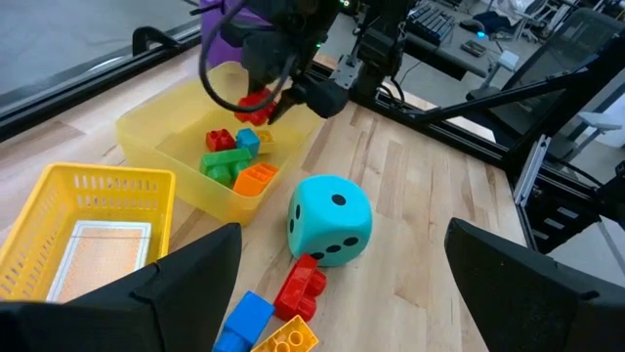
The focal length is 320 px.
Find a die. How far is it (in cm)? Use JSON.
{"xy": [328, 220], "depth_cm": 32.7}
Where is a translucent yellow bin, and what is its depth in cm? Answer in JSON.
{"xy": [81, 192], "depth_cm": 31.7}
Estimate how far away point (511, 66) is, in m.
1.786
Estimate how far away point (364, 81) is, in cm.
67.8
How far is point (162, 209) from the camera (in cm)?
34.3
